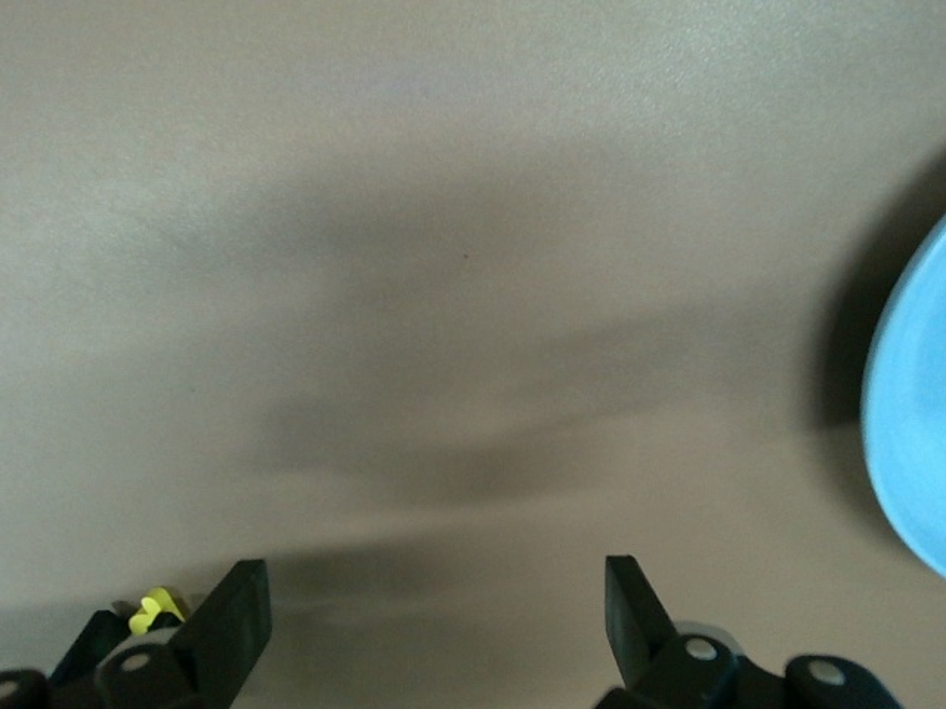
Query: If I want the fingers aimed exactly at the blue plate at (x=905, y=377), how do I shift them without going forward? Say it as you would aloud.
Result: right: one hundred sixty millimetres; up: forty-eight millimetres
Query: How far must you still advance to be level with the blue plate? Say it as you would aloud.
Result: thirty-seven millimetres
